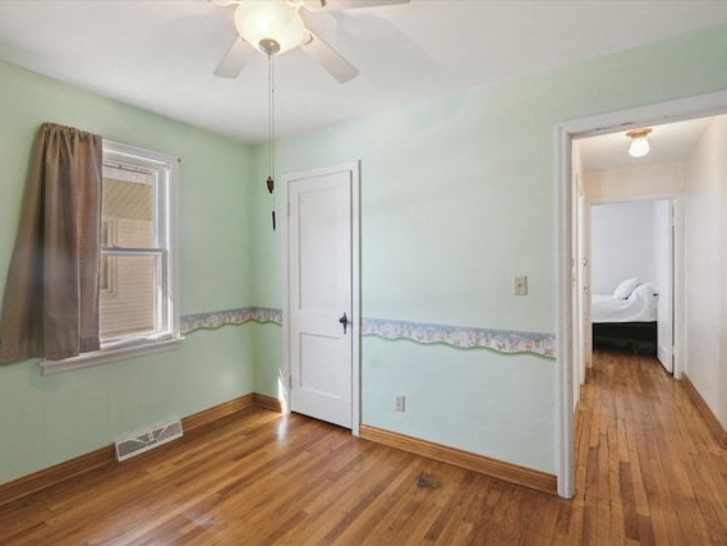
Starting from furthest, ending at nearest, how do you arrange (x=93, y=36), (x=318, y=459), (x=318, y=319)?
(x=318, y=319) > (x=318, y=459) > (x=93, y=36)

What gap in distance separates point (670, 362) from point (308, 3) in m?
5.60

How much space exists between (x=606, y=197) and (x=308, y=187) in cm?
386

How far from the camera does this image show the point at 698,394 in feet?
12.2

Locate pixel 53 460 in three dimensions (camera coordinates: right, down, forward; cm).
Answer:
(-195, 118, 232)

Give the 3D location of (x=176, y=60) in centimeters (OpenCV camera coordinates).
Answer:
(-106, -120, 211)

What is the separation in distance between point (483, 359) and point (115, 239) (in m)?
2.74

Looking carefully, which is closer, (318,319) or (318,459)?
(318,459)

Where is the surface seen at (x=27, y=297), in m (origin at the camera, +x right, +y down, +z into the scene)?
(-2.00, 0.14, 2.19)

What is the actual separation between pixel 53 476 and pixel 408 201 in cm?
294

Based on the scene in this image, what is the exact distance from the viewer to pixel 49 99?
2.30 metres

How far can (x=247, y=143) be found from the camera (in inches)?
144

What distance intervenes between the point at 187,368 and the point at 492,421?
2419 mm

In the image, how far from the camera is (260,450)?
2.78 metres

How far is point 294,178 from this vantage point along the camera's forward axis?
3385 millimetres

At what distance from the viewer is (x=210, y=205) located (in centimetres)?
332

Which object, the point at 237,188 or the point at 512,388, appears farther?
the point at 237,188

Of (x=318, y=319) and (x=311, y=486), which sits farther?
(x=318, y=319)

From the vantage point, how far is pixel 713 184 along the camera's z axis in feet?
10.8

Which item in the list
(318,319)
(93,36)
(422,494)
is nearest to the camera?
(93,36)

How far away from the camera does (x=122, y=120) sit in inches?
105

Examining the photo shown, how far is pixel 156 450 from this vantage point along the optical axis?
2.78m

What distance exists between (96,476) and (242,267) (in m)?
1.92
